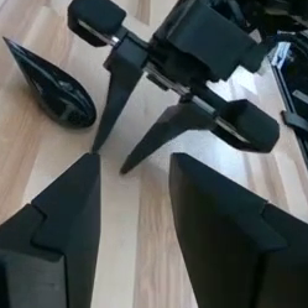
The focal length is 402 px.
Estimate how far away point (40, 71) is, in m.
0.32
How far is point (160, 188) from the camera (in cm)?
33.5
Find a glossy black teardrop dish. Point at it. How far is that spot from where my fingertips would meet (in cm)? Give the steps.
Where the fingertips would meet: pixel (138, 173), depth ≈ 11.0 cm
Glossy black teardrop dish: pixel (53, 88), depth ≈ 31.9 cm
Forward = object depth - fingertip depth = 31.9 - 11.0 = 20.9 cm
Right of the fingertips ≈ -4.8 cm
Down from the fingertips ≈ -3.1 cm
Total distance = sqrt(forward^2 + right^2 + down^2) = sqrt(20.9^2 + (-4.8)^2 + (-3.1)^2) = 21.7 cm
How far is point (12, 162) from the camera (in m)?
0.28
